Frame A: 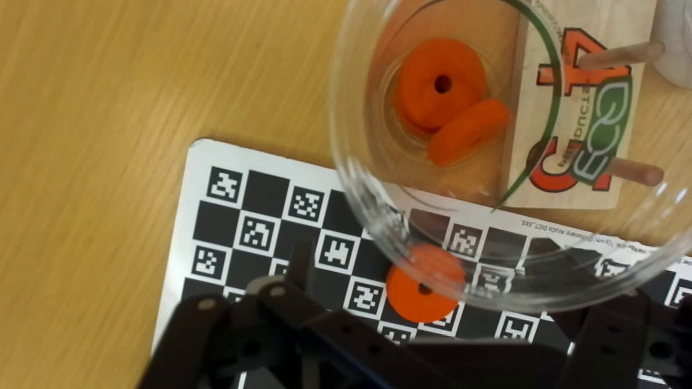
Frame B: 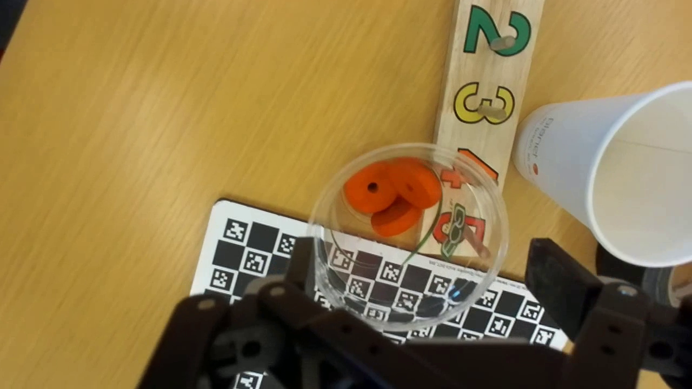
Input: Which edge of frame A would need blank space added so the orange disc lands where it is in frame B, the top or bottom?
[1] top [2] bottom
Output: [1] top
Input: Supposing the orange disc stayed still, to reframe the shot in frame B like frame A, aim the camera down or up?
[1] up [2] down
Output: [2] down
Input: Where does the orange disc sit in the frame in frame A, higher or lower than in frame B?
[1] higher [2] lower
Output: [1] higher
